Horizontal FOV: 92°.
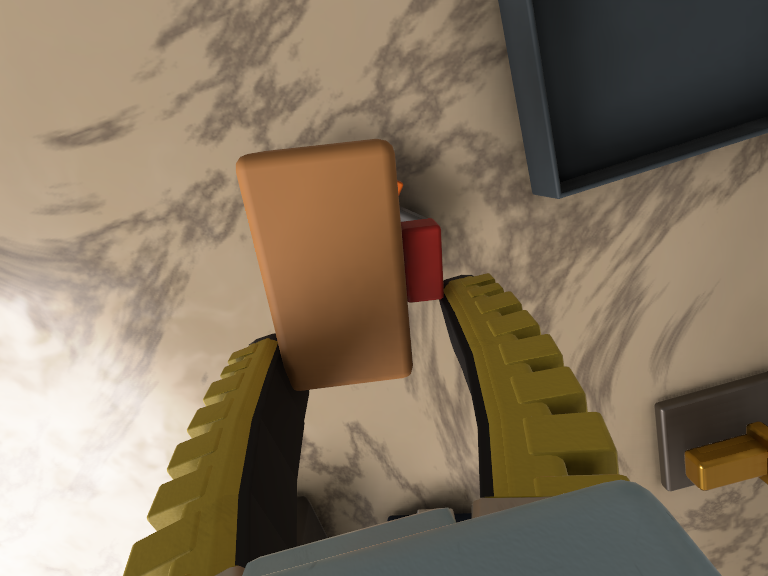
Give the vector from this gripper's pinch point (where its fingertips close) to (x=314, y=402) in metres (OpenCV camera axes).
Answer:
(-0.048, 0.067, 0.146)

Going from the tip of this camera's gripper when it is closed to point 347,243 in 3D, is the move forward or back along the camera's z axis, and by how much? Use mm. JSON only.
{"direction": "back", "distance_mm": 29}

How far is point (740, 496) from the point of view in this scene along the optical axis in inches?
13.17

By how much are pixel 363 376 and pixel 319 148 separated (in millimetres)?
75

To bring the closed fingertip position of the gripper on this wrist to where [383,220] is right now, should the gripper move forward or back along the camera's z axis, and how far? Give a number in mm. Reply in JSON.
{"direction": "back", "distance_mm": 31}

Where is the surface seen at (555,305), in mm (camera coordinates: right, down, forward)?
(124, 13, 267)

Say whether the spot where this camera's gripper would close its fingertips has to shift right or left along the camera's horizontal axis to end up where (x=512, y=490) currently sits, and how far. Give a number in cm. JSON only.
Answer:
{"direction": "right", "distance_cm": 2.5}

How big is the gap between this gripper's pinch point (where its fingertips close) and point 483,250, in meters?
0.143

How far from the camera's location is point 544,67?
21.6 cm

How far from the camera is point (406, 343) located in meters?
0.125

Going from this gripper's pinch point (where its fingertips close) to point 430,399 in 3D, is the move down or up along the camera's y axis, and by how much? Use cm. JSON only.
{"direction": "down", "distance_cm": 6.5}

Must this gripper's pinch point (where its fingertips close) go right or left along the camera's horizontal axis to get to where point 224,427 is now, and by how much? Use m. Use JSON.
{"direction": "left", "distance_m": 0.036}

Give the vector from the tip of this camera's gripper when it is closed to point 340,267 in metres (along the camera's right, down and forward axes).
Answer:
(-0.008, -0.028, -0.026)

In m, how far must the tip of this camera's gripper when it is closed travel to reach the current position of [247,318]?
0.152

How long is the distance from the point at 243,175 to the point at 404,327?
67mm

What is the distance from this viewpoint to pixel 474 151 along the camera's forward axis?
0.761 feet

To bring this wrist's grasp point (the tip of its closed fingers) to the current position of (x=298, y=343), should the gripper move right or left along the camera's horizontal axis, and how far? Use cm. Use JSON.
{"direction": "left", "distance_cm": 2.3}

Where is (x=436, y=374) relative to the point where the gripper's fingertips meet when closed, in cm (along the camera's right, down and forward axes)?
(4.5, 4.4, 14.3)

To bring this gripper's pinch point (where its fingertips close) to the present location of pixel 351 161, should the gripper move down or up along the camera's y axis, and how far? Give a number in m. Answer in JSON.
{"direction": "up", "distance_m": 0.056}

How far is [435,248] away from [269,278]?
53 millimetres
